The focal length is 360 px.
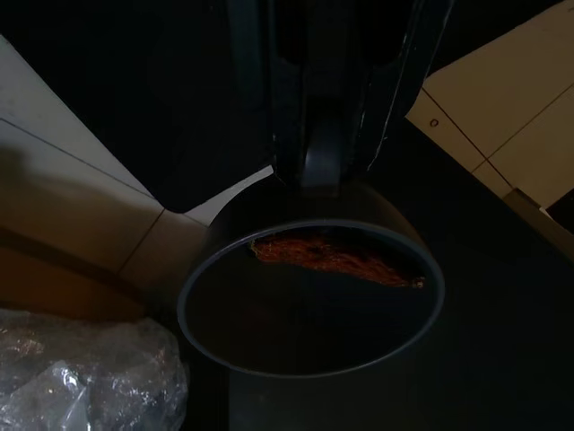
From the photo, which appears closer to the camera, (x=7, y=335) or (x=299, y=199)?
(x=299, y=199)

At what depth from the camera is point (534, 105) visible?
33.57 inches

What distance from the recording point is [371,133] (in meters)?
0.076

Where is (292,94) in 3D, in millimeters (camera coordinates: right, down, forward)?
(1, -25, 68)

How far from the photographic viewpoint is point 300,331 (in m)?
0.172

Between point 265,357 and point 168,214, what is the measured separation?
0.763 meters

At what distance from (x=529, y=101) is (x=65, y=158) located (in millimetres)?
1060

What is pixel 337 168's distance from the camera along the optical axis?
83mm

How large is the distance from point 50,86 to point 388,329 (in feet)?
2.447

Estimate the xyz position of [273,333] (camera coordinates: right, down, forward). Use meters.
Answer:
(-0.007, 0.053, 0.170)

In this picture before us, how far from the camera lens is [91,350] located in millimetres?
603

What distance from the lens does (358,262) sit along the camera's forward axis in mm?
123

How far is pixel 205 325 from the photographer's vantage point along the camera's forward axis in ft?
0.480

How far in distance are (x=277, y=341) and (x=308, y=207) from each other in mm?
103

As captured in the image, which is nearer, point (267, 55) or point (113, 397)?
point (267, 55)

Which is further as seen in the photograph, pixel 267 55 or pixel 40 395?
pixel 40 395

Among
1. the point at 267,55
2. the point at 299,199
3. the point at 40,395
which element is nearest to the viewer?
the point at 267,55

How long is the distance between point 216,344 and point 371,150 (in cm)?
10.8

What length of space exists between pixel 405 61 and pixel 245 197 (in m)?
0.058

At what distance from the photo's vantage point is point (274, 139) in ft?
0.252

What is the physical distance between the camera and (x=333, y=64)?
0.067m

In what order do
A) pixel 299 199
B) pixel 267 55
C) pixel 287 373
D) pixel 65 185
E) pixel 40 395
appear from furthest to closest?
pixel 65 185 > pixel 40 395 > pixel 287 373 > pixel 299 199 > pixel 267 55

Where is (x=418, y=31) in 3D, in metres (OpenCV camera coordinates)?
(0.023, -0.033, 0.061)
